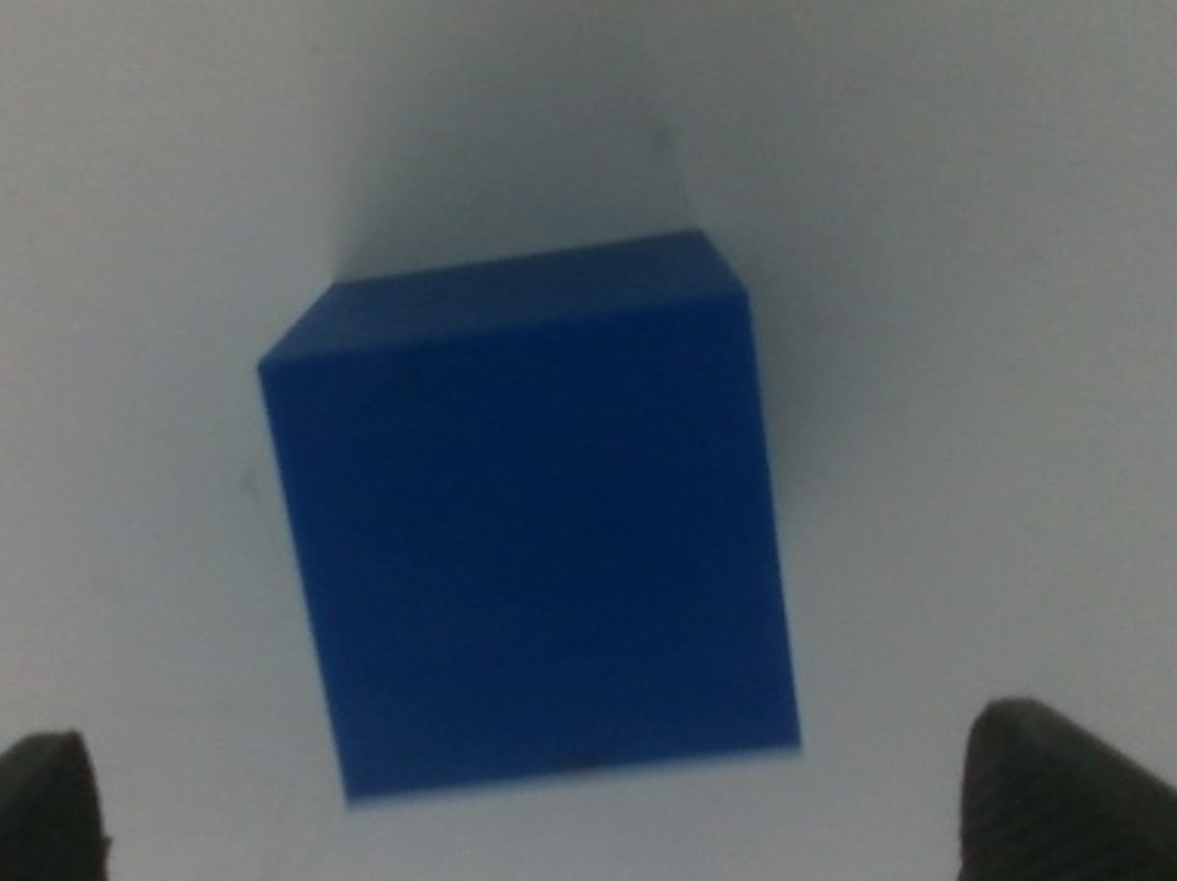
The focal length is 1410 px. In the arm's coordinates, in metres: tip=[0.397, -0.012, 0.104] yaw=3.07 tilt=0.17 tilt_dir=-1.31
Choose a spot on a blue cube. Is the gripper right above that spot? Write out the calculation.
Blue cube: at (530, 518)
Spot straight below the gripper: (562, 681)
Error right in the image ≈ -0.002 m
Error up in the image ≈ 0.018 m
Image right, in the arm's axes = (cos(yaw), sin(yaw)) = (cos(3.07), sin(3.07)) = (-0.997, 0.072)
Image up, in the arm's axes = (-sin(yaw), cos(yaw)) = (-0.072, -0.997)
Move = error right · image right + error up · image up = -0.002 · (-0.997, 0.072) + 0.018 · (-0.072, -0.997) = (0.001, -0.018) m
Goal = tip + move = (0.397, -0.012) + (0.001, -0.018) = (0.398, -0.030) m
Distance to move = √(0.001² + (-0.018)²) = 0.018 m
Lined up (within 0.02 m)? 0.018 < 0.02, so yes
